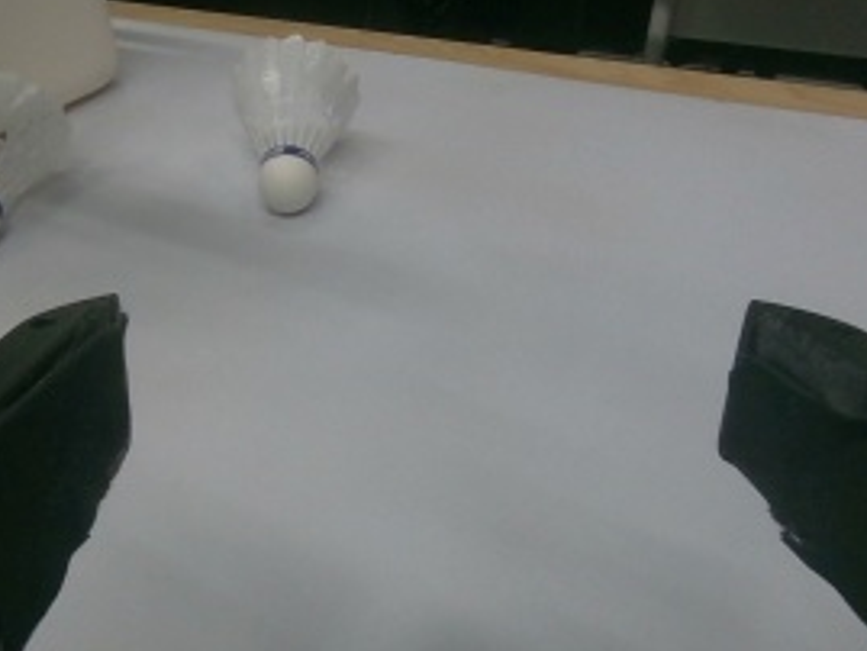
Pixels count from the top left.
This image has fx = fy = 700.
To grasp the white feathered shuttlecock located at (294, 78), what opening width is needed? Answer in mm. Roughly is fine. 49mm
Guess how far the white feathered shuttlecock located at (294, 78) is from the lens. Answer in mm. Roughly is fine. 320mm
